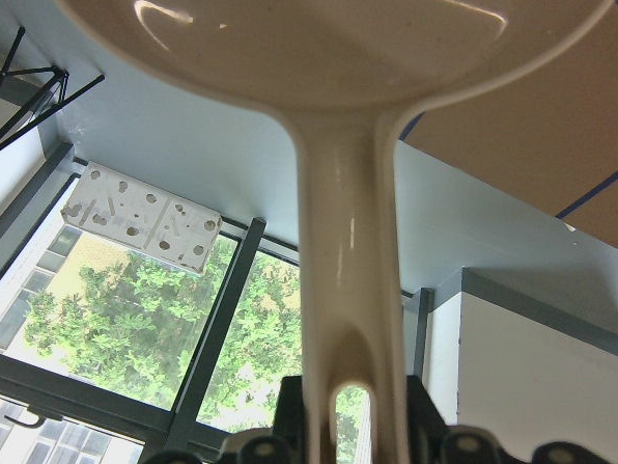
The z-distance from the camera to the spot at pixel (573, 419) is 73.6 in.
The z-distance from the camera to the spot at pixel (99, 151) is 79.8 in.
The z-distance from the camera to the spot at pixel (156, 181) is 82.3 in.
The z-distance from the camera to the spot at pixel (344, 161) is 5.9 in.
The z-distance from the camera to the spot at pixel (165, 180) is 81.4 in.
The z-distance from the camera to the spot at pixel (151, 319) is 82.4 in.
